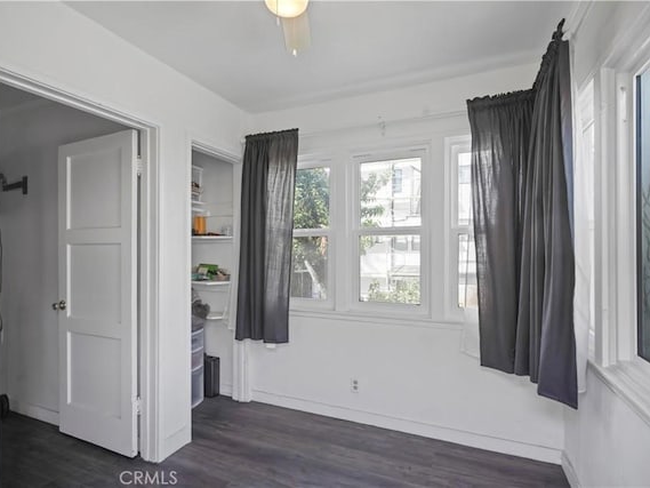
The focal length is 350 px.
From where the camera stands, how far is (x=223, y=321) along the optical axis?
327 cm

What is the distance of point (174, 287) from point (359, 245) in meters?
1.42

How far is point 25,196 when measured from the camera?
2.89 meters

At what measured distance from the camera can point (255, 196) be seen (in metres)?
2.96

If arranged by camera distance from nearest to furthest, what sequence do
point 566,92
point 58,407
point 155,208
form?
point 566,92, point 155,208, point 58,407

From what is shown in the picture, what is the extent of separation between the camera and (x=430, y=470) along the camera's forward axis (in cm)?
212

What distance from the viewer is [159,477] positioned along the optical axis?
2.10 m

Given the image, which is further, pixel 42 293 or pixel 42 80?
pixel 42 293

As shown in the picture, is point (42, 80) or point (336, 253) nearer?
point (42, 80)

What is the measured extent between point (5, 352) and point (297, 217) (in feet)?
8.96

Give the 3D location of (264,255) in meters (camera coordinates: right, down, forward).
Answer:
(-0.50, 0.10, 2.90)

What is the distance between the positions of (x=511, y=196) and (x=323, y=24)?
1484 mm

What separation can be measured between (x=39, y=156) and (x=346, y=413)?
3196 mm

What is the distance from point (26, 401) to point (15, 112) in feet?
7.69

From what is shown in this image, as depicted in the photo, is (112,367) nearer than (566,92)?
No

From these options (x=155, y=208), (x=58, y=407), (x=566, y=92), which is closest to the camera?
(x=566, y=92)

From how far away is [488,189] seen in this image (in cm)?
221

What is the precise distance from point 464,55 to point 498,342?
6.00 ft

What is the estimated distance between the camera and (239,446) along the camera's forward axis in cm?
241

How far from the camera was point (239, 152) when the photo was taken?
3063mm

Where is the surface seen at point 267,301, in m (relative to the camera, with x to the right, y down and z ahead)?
(-0.47, 0.47, 2.87)

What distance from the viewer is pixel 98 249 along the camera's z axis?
242cm

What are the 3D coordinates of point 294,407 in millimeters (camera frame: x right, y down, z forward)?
(-261, 1390, 2962)
